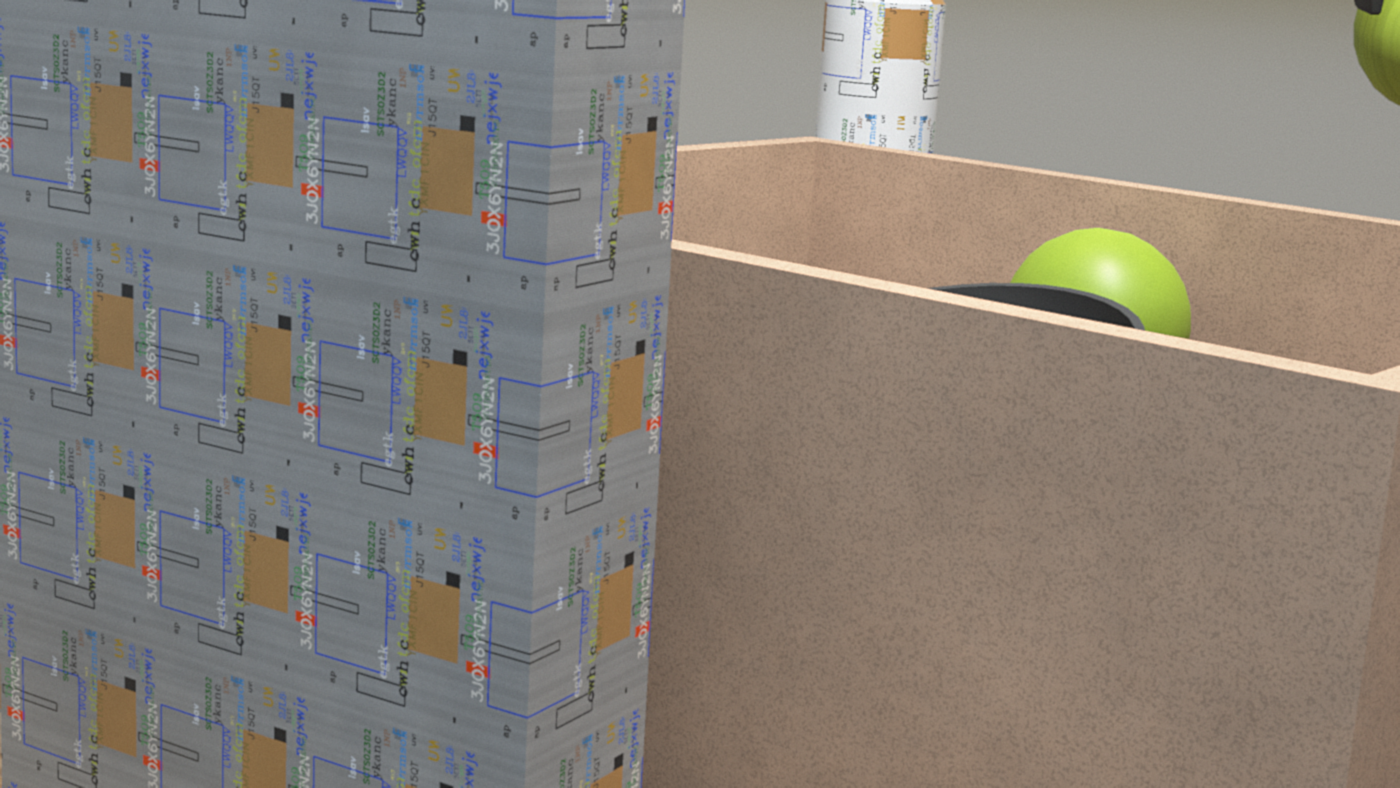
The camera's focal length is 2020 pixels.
How far is the surface at (353,504) from the surface at (1218,780)? Reply in plain English.

Estimated: 9.1 inches.

What is the depth value of the surface at (1393,487)? Reply in plain English.

Roughly 18.4 inches.

In this picture, how far from the camera is the surface at (1218,780)? Reply in plain English.

19.9 inches.

Tell which is farther away: the surface at (287,26) or the surface at (741,257). Reply in plain English.

The farther one is the surface at (741,257).

Compute the depth of the surface at (337,697) in camera coordinates. Reply in plain English.

It's roughly 21.4 inches from the lens.

camera to the surface at (802,745) distance pls
Reply in plain English.

Close to 23.3 inches.

depth of the surface at (353,504)
Reply in plain English.

It's about 20.8 inches away.

